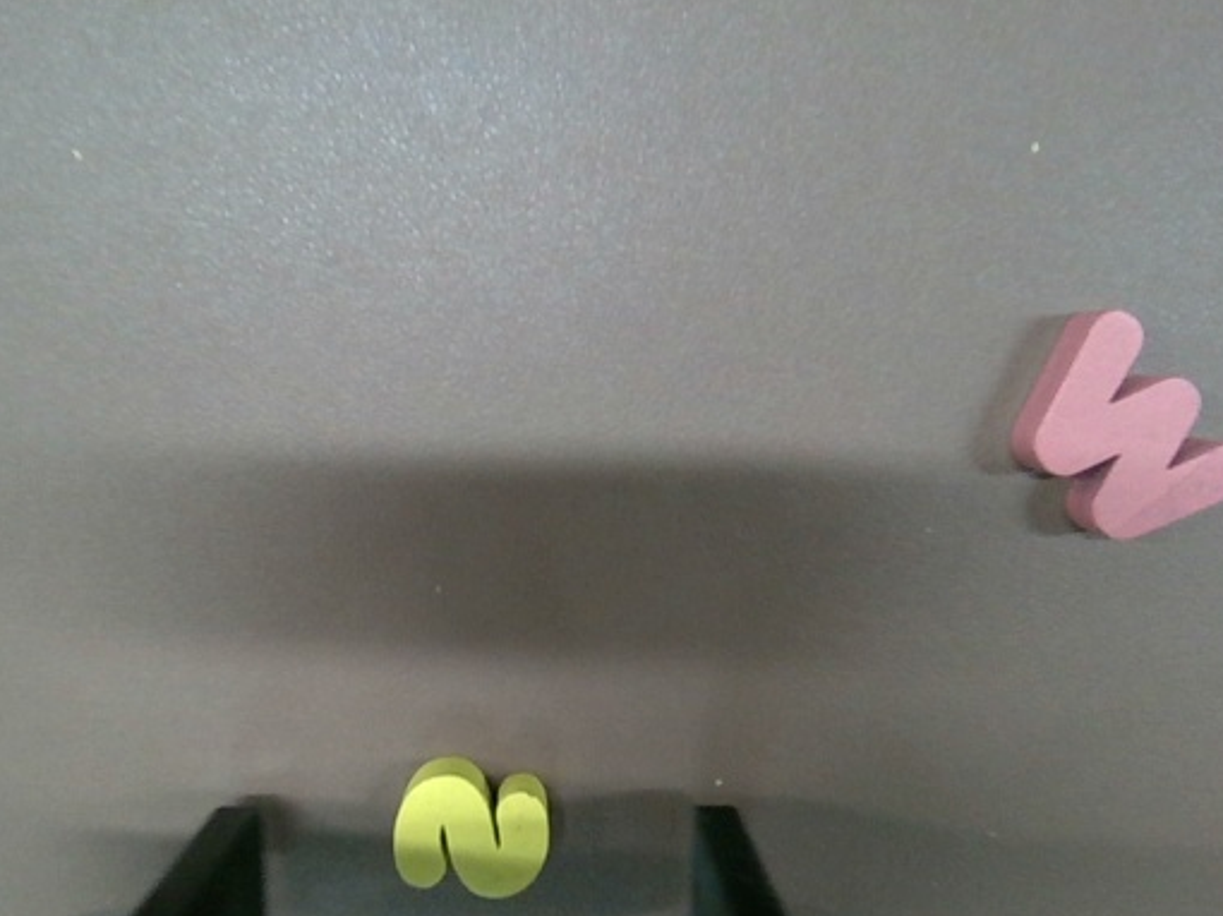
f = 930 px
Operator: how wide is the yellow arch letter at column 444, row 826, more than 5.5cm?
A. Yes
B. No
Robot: B
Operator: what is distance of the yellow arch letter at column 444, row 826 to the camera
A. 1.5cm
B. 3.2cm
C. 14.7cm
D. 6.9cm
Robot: C
